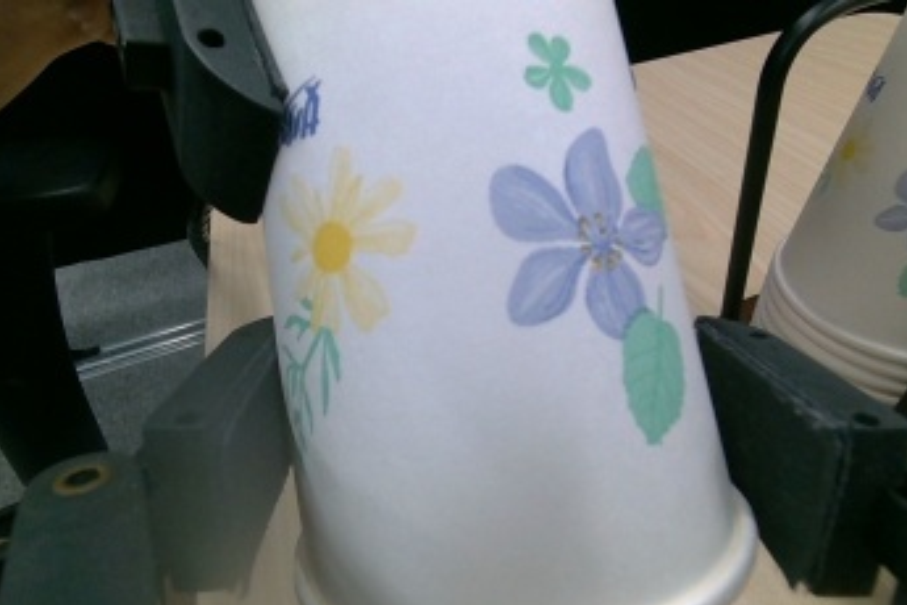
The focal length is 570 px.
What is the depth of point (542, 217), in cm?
6.1
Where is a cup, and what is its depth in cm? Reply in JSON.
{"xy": [479, 327], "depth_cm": 6.0}
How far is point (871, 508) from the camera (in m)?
0.065
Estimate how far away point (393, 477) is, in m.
0.062
